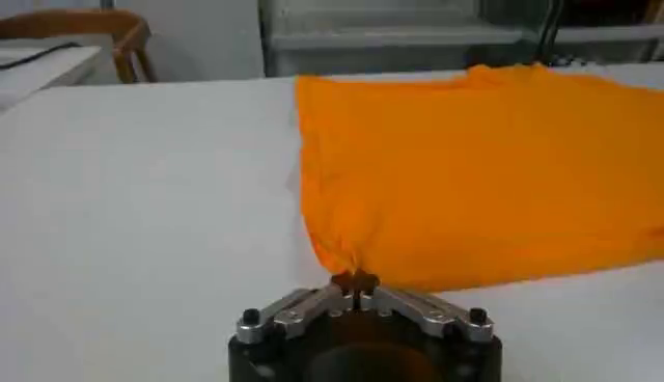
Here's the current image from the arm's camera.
Prompt: Out of the surface at (x=82, y=321) and the T-shirt at pixel (x=467, y=166), which is closer in?
Response: surface at (x=82, y=321)

Prompt: From the surface at (x=565, y=216), how far is the T-shirt at pixel (x=467, y=166) (mm)?
Response: 102

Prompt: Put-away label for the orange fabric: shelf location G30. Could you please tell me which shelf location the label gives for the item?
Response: Shelf location G30

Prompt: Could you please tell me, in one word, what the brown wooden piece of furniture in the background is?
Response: Chair

Prompt: Please report the distance between the lens and the surface at (x=314, y=107). Measure in mm.
Response: 472

Prompt: Nearer to camera: the surface at (x=27, y=58), or the surface at (x=495, y=240)?
Response: surface at (x=495, y=240)

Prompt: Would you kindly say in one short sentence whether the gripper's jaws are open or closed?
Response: The gripper's jaws are closed together at the tips.

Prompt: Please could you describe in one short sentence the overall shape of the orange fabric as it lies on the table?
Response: The orange fabric is spread out in a roughly rectangular shape.

